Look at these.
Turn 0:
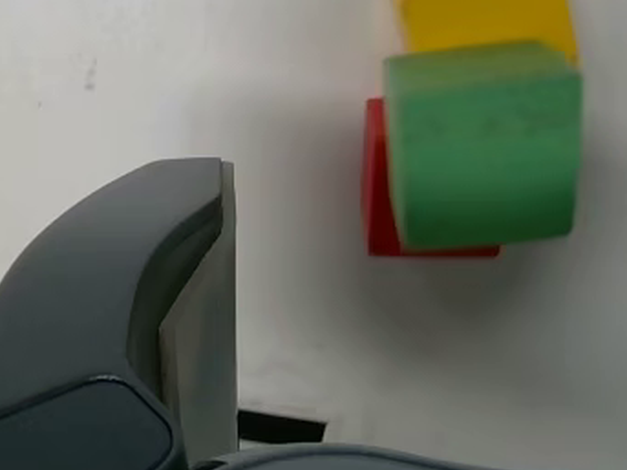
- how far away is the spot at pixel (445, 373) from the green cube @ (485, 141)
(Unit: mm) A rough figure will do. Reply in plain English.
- The Euclidean distance from the green cube @ (485, 141) to the spot at pixel (445, 373) measures 152 mm.
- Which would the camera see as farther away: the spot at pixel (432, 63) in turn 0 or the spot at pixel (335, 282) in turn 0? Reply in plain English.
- Measured from the camera, the farther of the spot at pixel (432, 63) in turn 0 and the spot at pixel (335, 282) in turn 0 is the spot at pixel (335, 282) in turn 0.
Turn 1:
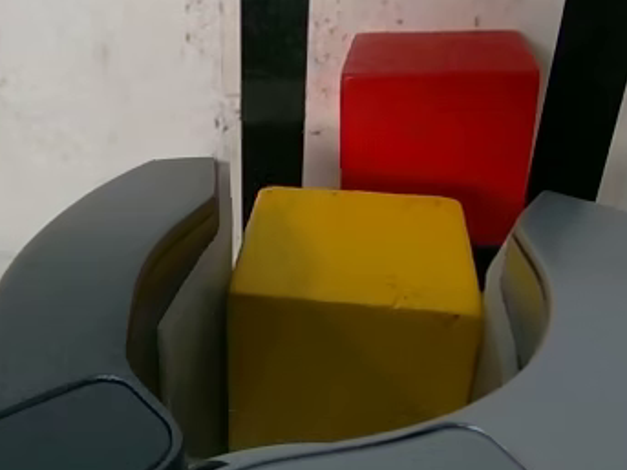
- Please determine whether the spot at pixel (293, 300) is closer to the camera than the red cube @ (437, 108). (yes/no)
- yes
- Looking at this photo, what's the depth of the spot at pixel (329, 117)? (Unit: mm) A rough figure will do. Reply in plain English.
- The camera is separated from the spot at pixel (329, 117) by 201 mm.
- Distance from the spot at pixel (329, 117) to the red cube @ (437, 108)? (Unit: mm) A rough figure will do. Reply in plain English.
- Between the red cube @ (437, 108) and the spot at pixel (329, 117), the distance is 52 mm.
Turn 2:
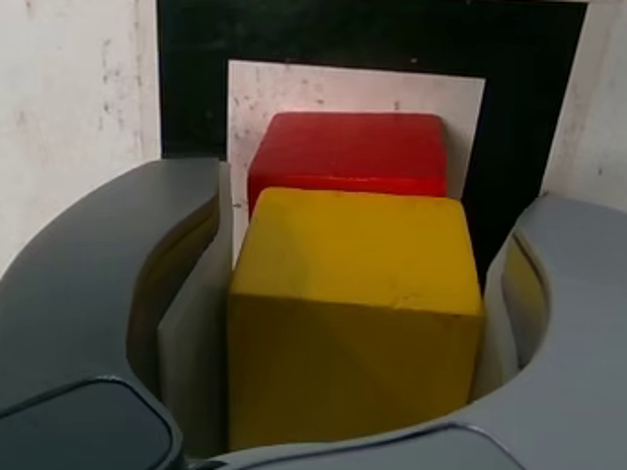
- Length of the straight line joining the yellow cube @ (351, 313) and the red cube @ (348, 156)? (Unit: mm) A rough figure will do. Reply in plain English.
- The direct distance between the yellow cube @ (351, 313) and the red cube @ (348, 156) works out to 53 mm.
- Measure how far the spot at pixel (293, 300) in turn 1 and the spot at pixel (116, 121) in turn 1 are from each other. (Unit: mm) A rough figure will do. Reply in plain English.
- Measured point to point, the spot at pixel (293, 300) in turn 1 and the spot at pixel (116, 121) in turn 1 are 119 mm apart.
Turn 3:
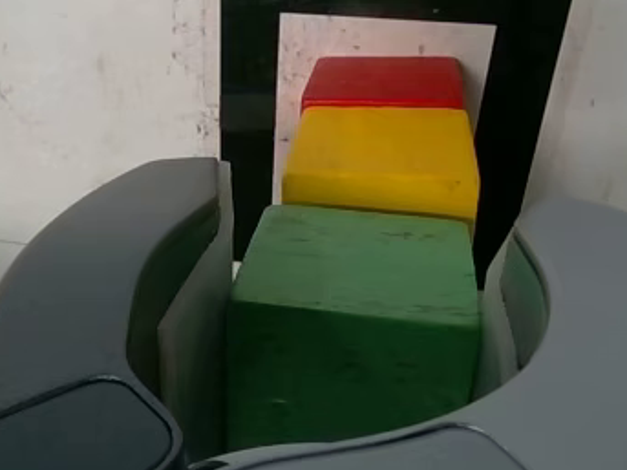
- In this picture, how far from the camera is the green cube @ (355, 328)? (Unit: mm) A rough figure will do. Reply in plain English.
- The green cube @ (355, 328) has a depth from the camera of 112 mm.
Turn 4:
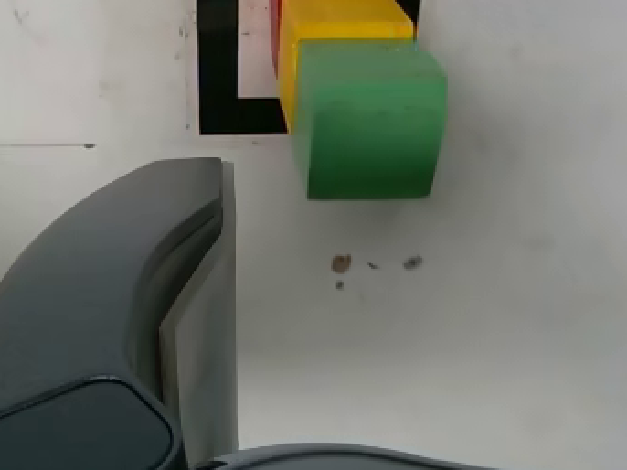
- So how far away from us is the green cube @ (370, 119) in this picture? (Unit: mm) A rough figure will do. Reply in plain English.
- From where the picture was taken, the green cube @ (370, 119) is about 212 mm away.
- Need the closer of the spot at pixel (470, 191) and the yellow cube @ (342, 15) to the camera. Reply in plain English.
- Looking at the spot at pixel (470, 191) and the yellow cube @ (342, 15), what sits nearer the lens is the yellow cube @ (342, 15).
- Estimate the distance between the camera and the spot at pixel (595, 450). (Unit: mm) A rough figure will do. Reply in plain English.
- From where the picture was taken, the spot at pixel (595, 450) is about 494 mm away.
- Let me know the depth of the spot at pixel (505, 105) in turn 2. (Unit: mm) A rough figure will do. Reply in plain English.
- The camera is separated from the spot at pixel (505, 105) in turn 2 by 177 mm.
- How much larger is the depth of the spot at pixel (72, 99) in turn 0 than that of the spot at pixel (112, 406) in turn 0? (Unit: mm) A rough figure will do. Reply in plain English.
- How much farther the spot at pixel (72, 99) in turn 0 is than the spot at pixel (112, 406) in turn 0 from the camera: 171 mm.
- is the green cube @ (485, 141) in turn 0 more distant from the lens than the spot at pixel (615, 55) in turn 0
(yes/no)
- no
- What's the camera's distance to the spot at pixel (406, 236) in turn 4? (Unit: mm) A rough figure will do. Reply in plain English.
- The picture puts the spot at pixel (406, 236) in turn 4 at a depth of 386 mm.
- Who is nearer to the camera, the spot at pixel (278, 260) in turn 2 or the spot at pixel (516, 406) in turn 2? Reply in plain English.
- Checking the spot at pixel (278, 260) in turn 2 against the spot at pixel (516, 406) in turn 2, the one with less depth is the spot at pixel (516, 406) in turn 2.
